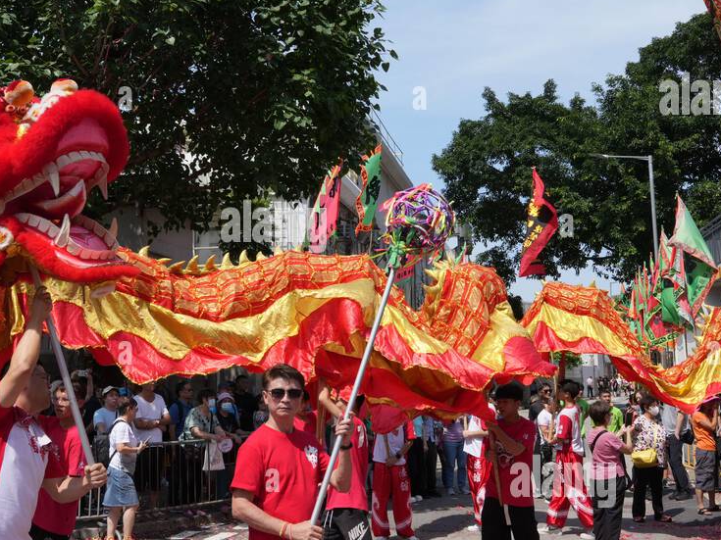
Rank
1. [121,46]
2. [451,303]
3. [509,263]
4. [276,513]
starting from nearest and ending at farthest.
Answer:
[276,513], [451,303], [121,46], [509,263]

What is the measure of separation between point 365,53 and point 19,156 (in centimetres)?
1166

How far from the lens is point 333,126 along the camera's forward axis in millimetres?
16228

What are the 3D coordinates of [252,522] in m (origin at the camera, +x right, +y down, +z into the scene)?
(-0.48, 1.13, 4.71)

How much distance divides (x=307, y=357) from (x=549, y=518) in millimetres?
6365

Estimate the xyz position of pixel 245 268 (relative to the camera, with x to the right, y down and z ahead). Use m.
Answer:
(-0.95, -0.02, 8.75)

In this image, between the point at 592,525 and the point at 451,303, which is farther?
the point at 592,525

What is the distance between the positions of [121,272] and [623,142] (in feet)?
100

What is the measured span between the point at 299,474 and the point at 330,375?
3763mm

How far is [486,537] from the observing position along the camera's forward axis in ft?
27.5

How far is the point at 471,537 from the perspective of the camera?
484 inches

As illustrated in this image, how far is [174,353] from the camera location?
7864 millimetres

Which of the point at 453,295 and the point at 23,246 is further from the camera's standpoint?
the point at 453,295

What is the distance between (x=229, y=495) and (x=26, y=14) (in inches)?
289

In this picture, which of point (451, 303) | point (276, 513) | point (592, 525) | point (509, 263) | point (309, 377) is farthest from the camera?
point (509, 263)

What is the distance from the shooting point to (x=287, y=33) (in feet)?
51.8

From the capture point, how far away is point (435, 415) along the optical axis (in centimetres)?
917

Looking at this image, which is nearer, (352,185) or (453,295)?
(453,295)

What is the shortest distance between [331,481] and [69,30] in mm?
11105

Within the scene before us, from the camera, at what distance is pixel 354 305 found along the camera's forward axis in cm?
848

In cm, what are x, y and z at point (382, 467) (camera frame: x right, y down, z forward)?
(23, 220, 1183)

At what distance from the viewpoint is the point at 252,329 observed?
829cm

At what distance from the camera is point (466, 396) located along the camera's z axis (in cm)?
906
